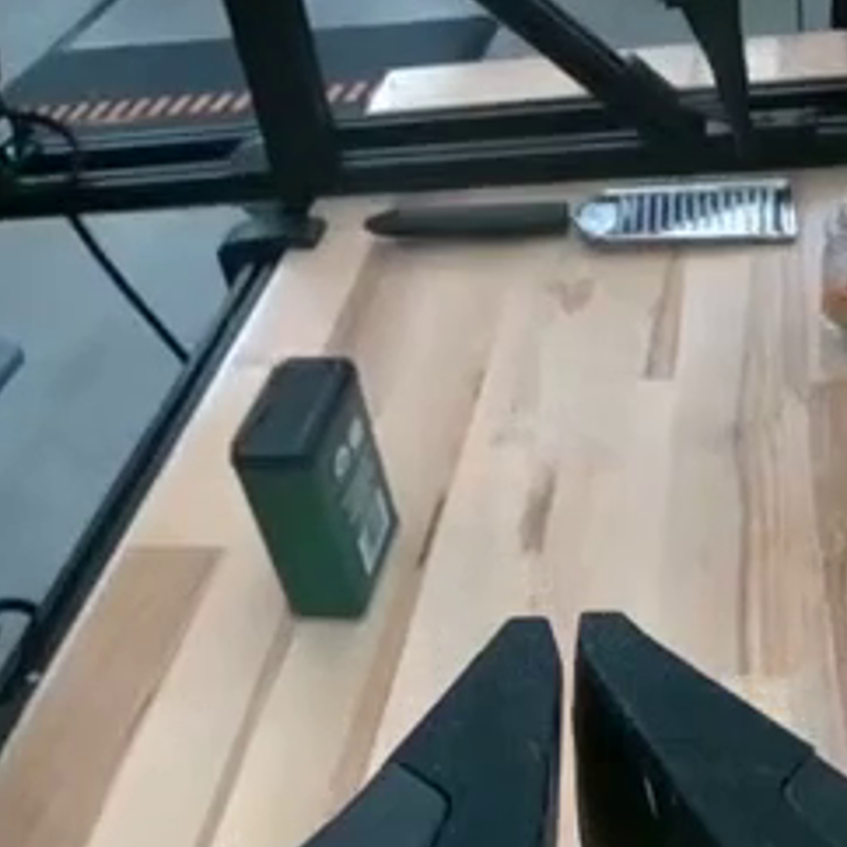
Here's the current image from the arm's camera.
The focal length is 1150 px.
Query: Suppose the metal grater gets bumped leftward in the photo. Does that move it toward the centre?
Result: yes
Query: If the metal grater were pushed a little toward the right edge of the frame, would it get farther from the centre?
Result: yes
